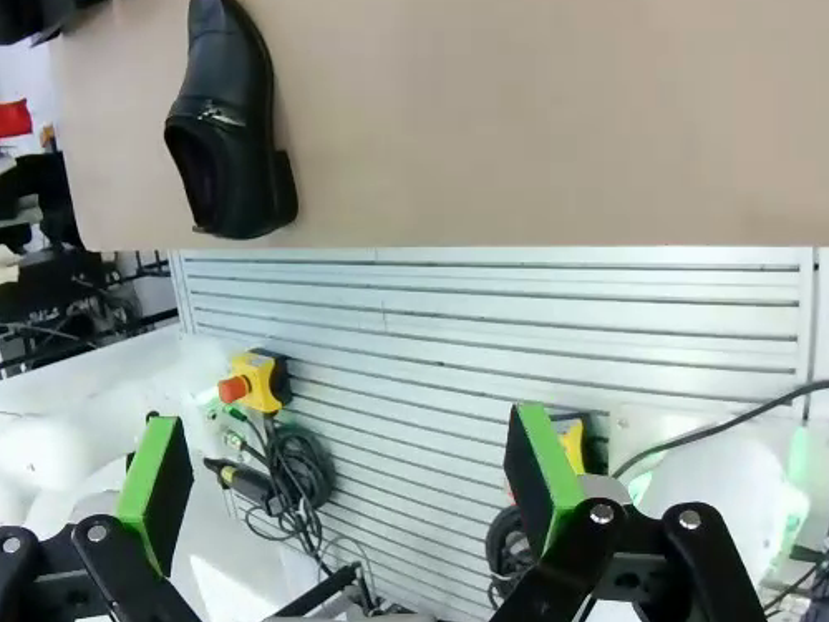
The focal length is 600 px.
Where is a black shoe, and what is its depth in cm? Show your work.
Location: (236, 174)
Edges: (166, 122), (272, 102)
Span in pixels = √((272 - 166)² + (122 - 102)²) = 108 px
Real span ≈ 10.4 cm
Depth = focal length · real span / span in pixels = 600 · 10.4 / 108 = 57.8 cm
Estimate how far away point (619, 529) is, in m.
0.090
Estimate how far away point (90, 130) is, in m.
0.917
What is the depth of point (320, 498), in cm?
89.5
